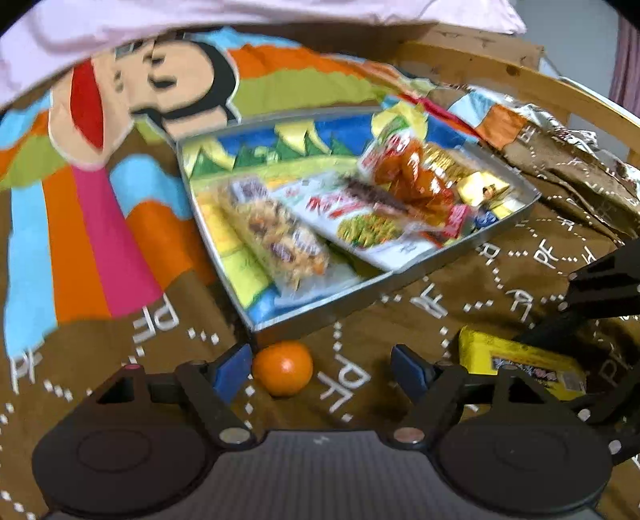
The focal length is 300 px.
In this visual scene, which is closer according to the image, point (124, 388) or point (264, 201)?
point (124, 388)

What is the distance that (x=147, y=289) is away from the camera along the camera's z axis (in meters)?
0.17

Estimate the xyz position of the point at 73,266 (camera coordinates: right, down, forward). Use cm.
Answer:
(-18.8, -0.9, 16.5)

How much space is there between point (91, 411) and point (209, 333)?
10.2 centimetres

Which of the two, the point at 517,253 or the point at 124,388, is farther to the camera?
the point at 517,253

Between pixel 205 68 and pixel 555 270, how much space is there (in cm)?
51.2

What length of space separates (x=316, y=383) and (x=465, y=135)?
41.8 centimetres

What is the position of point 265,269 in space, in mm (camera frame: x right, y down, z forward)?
(-38, -5, 195)

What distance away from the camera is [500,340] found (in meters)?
0.17

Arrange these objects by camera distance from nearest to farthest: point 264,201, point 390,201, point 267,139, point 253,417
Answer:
point 253,417, point 264,201, point 390,201, point 267,139

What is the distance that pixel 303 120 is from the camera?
0.34m

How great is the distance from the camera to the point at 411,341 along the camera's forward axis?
0.18 metres

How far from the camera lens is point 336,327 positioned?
0.621ft

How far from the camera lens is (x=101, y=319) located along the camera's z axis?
0.15 metres

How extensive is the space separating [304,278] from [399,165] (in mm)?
153

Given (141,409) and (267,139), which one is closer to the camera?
(141,409)

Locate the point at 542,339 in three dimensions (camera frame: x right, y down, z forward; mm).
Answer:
(146, 41, 154)

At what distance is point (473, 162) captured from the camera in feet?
1.06

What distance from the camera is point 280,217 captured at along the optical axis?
20.6 centimetres

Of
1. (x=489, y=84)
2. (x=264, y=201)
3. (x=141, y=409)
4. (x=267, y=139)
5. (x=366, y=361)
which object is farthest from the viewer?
(x=489, y=84)

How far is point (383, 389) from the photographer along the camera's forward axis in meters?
0.15

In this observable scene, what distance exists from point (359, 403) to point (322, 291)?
0.07 m

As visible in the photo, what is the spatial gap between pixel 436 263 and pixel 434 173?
90 mm
